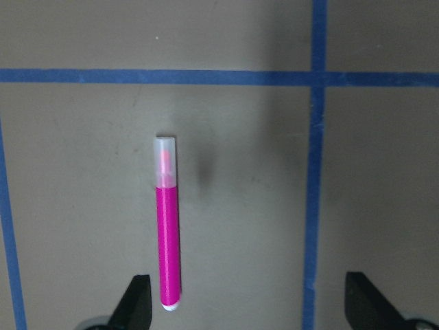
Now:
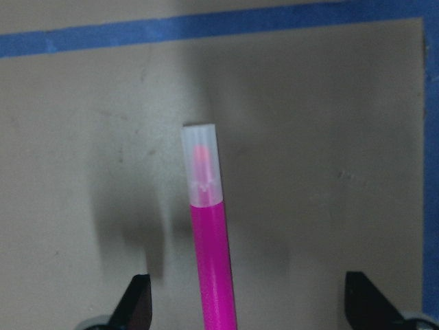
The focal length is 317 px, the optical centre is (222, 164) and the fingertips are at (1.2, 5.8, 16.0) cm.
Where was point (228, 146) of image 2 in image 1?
[184, 153]
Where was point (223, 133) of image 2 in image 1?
[182, 144]
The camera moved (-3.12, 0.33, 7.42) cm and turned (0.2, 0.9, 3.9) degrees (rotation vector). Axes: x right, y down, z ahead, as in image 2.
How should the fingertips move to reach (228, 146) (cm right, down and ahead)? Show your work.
Same point in image 1: (184, 153)
Lens distortion: small
Corrected for the turn = (184, 153) rotated by (-0.2, -0.9, -3.9) degrees = (178, 157)
Shift in x = 178 - 228 = -50 px
Pixels from centre = 178 - 222 = -44 px
Depth = (focal length × move right - pixels from centre × move ahead) / shift = (317 × (-3.12) - (-44) × 7.42) / (-50) = (-989.04 - (-326.48)) / (-50) = -662.56 / (-50) = 13.3 cm
Right of the camera = (x - centre x) × depth / focal length = (228 - 222) × 13.3 / 317 = 0.3 cm
Down from the camera = (y - centre y) × depth / focal length = (146 - 164) × 13.3 / 317 = -0.8 cm
Offset = (right, down, depth) - fingertips = (0.3, -0.8, 13.3) - (1.2, 5.8, 16.0) = (-0.9, -6.6, -2.7) cm
Between the fingers? no
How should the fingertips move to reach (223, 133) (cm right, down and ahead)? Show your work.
Same point in image 1: (182, 144)
Lens distortion: small
Corrected for the turn = (182, 144) rotated by (-0.2, -0.9, -3.9) degrees = (176, 148)
Shift in x = 176 - 223 = -47 px
Pixels from centre = 176 - 222 = -46 px
Depth = (focal length × move right - pixels from centre × move ahead) / shift = (317 × (-3.12) - (-46) × 7.42) / (-47) = (-989.04 - (-341.32)) / (-47) = -647.72 / (-47) = 13.8 cm
Right of the camera = (x - centre x) × depth / focal length = (223 - 222) × 13.8 / 317 = 0.0 cm
Down from the camera = (y - centre y) × depth / focal length = (133 - 164) × 13.8 / 317 = -1.3 cm
Offset = (right, down, depth) - fingertips = (0.0, -1.3, 13.8) - (1.2, 5.8, 16.0) = (-1.2, -7.1, -2.2) cm
Between the fingers? no
